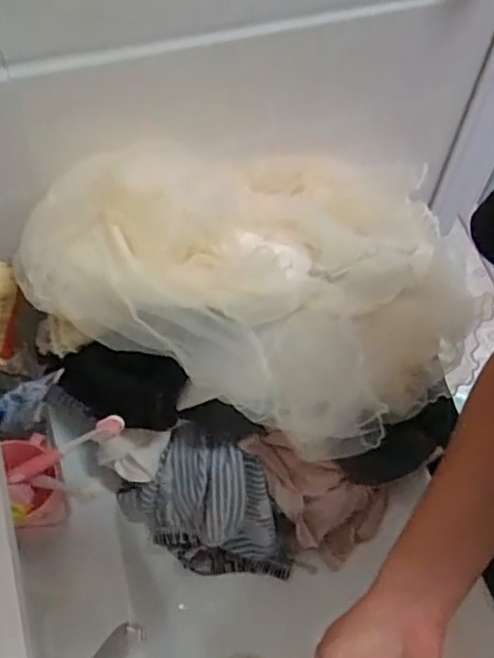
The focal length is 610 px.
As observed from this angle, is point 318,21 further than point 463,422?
Yes

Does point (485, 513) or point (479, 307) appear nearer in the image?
point (485, 513)

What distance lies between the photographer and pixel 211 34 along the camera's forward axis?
51.9 centimetres

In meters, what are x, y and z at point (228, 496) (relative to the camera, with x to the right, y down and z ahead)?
(-0.020, 0.182, 0.632)

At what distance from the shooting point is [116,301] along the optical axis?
0.501m

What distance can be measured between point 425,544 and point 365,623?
0.076 metres

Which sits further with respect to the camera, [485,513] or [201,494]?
[201,494]

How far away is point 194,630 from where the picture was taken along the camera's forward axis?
667 mm

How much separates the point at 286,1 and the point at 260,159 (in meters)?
0.136

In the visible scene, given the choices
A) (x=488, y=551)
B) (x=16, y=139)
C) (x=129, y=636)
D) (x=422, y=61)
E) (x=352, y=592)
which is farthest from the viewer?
(x=352, y=592)

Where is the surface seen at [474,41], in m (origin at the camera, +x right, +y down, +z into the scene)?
(0.203, -0.249, 0.592)

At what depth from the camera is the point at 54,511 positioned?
0.539m

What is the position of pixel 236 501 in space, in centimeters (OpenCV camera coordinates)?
(-1.2, 18.7, 63.1)

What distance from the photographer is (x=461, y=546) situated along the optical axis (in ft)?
1.459

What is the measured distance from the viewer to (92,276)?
0.504m

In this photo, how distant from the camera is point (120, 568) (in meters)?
0.664

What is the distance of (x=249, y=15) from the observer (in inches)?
20.42

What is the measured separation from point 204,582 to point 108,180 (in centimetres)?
46.1

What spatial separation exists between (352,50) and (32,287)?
33.9 centimetres

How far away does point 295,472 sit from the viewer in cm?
60.7

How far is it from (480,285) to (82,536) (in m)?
0.495

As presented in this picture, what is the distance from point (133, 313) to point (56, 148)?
16.5 centimetres

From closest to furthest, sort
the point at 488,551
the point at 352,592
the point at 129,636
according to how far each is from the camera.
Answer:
the point at 129,636
the point at 488,551
the point at 352,592
